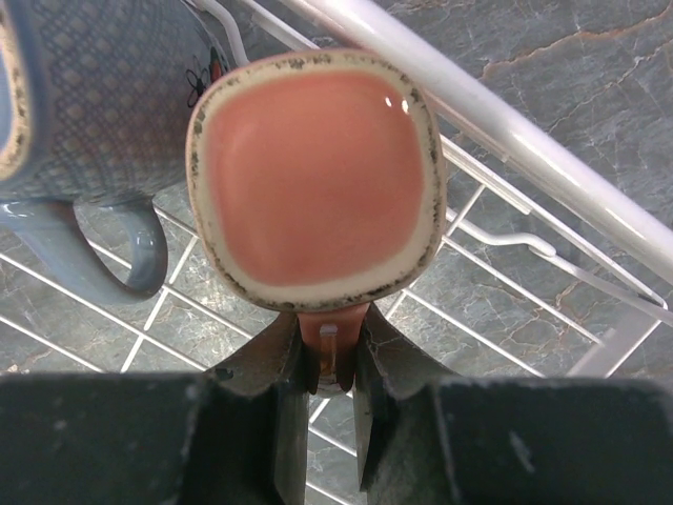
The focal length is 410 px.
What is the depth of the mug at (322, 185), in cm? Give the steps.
Real size ~ 4.6 cm
Edge pixels: (228, 76), (407, 284)
Size in pixels = sqrt((407 - 228)**2 + (284 - 76)**2) = 274 px
Distance = focal length * real size / size in pixels = 410 * 4.6 / 274 = 6.9 cm
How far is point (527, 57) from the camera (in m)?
0.186
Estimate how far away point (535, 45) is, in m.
0.185
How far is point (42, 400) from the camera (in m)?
0.033
